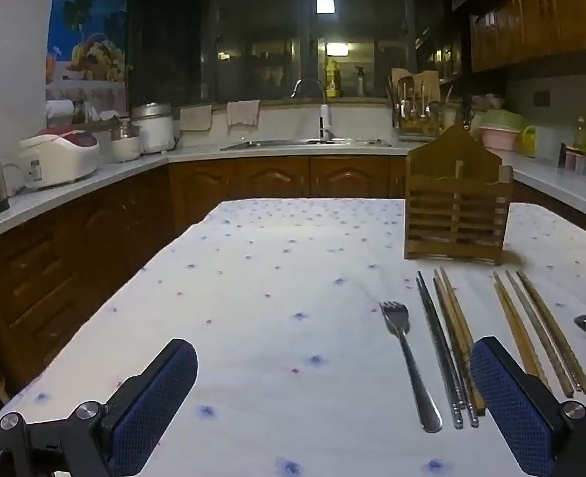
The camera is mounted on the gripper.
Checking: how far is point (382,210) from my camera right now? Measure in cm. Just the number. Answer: 64.7
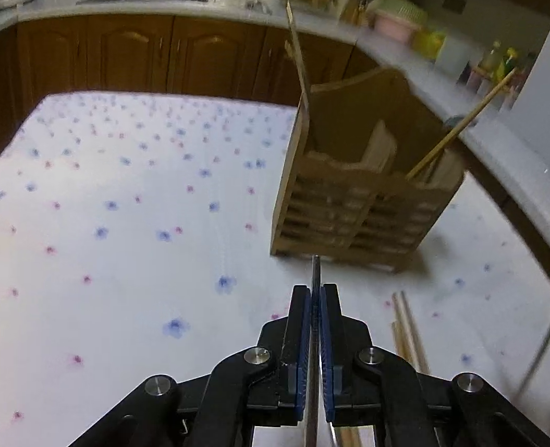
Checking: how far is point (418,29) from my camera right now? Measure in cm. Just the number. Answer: 122.7
